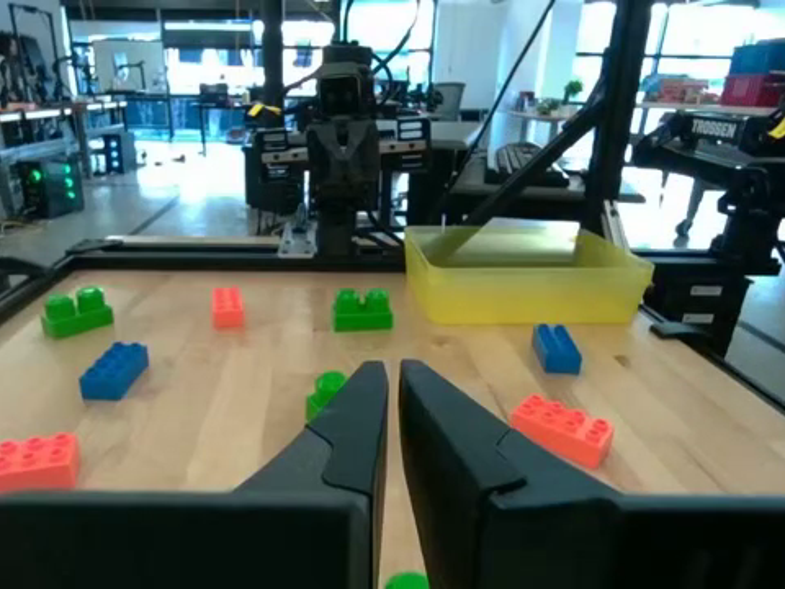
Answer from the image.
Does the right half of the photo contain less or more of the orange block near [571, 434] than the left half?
more
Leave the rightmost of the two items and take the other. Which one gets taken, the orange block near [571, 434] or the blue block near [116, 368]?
the blue block
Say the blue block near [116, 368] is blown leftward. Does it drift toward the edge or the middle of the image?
the edge
